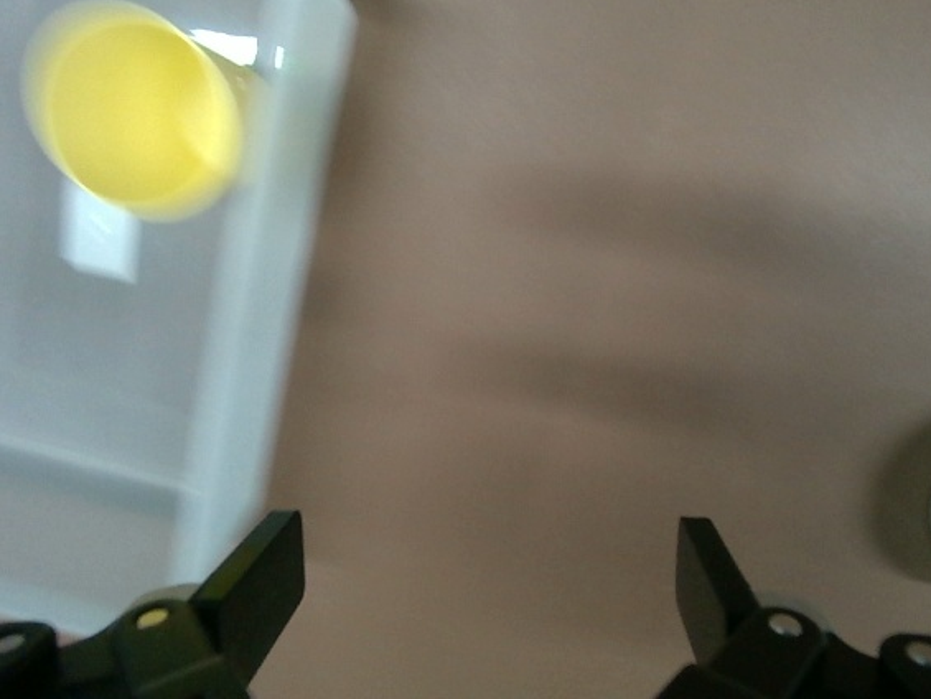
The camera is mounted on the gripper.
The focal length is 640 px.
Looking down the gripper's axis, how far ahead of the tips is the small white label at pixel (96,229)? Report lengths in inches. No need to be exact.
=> About 7 in along the axis.
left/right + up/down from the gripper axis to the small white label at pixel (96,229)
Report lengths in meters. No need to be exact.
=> Move the gripper 0.23 m to the left and 0.09 m up.
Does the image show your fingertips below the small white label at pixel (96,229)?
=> Yes.
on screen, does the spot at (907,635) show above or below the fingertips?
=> In the camera image, the spot at (907,635) is below the fingertips.
